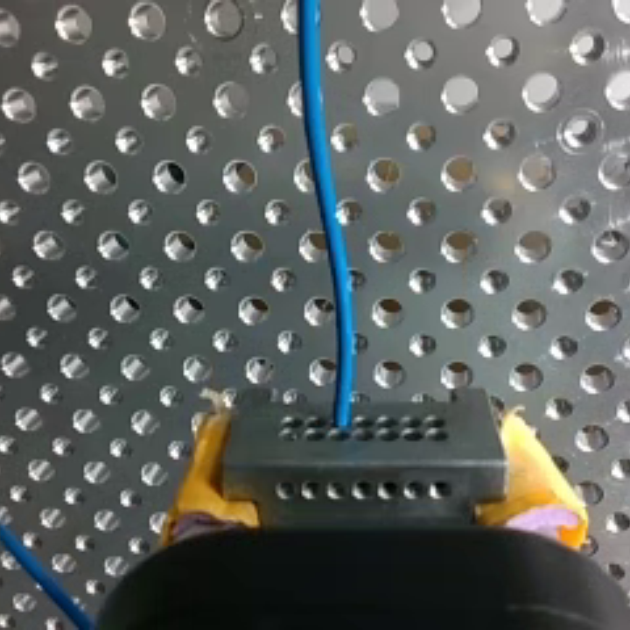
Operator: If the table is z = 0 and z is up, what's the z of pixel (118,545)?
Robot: 0.0 inches
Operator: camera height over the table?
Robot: 8.3 inches
